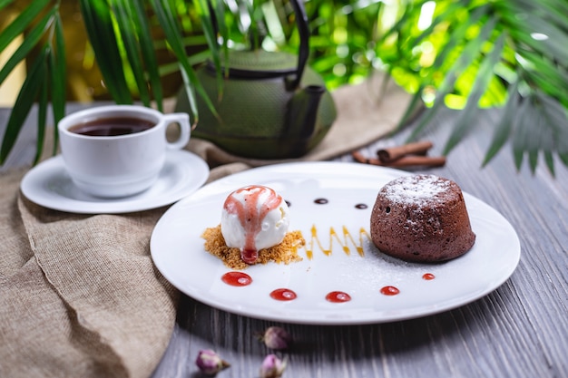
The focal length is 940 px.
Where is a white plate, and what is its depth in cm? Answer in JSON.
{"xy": [336, 266], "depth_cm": 66.7}
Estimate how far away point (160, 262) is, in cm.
65.3
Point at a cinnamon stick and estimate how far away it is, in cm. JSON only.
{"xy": [402, 160], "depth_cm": 87.0}
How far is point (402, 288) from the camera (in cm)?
63.5
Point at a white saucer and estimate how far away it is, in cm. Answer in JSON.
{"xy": [80, 202], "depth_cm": 74.8}
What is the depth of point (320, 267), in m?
0.666
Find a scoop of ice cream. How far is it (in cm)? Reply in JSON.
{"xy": [254, 220], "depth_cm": 66.5}
